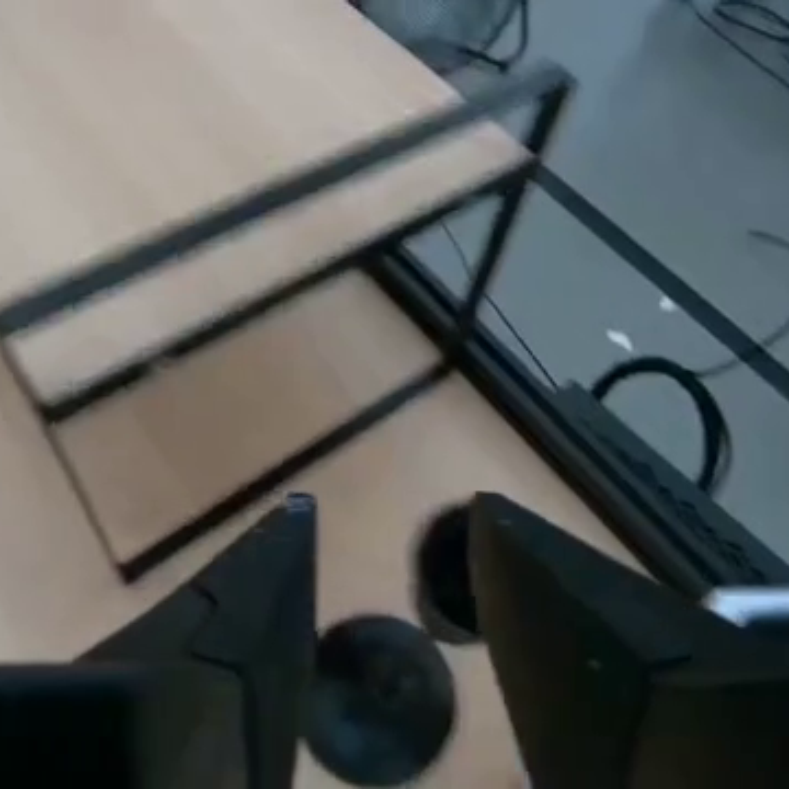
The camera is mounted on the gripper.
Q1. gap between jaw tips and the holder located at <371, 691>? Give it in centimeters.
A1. ~21.4 centimeters.

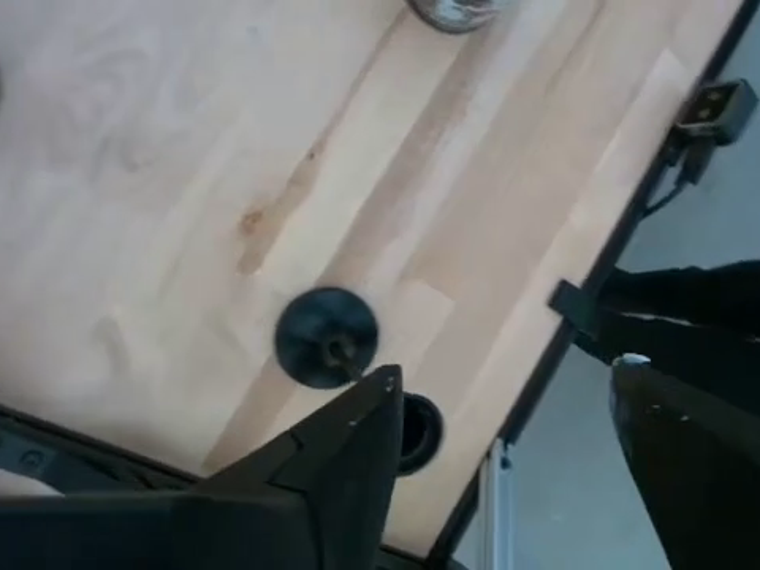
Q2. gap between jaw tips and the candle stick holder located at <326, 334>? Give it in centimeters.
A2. ~24.8 centimeters.

